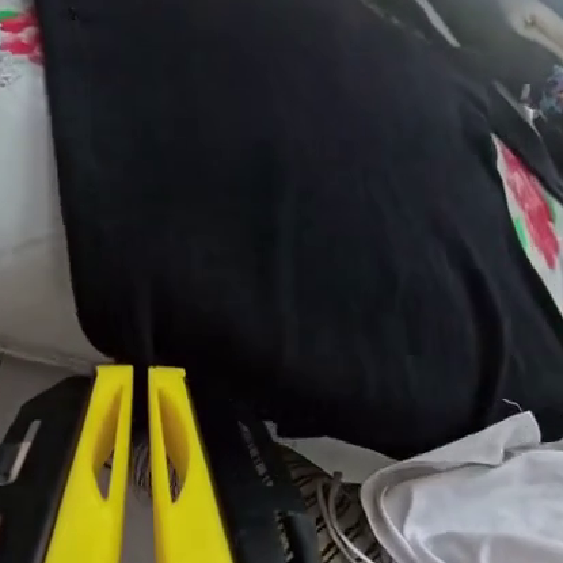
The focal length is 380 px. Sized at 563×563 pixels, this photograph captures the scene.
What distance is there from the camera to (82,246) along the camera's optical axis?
0.562ft

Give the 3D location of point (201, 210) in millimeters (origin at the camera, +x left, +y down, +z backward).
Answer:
(42, -39, -206)

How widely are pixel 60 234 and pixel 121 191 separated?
3.8cm

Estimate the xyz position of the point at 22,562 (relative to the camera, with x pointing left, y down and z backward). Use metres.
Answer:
(0.042, 0.048, -0.042)

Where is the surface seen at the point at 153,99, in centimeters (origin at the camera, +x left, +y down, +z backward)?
(6.8, -11.2, -21.3)

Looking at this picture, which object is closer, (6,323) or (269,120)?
(6,323)

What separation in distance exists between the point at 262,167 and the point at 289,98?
0.074 m

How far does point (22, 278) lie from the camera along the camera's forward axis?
16.3 centimetres

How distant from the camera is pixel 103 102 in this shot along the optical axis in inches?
7.66

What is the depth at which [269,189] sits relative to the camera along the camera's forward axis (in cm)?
23.3

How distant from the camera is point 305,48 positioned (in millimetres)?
303

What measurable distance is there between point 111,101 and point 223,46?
0.104 meters

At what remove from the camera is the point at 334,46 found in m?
0.324

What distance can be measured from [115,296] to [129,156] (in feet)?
0.255

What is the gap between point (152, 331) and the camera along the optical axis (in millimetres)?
184

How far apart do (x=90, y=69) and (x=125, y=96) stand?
2.9cm

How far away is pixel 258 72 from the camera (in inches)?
10.38

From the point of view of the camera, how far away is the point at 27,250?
162mm

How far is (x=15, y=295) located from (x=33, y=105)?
0.111 meters
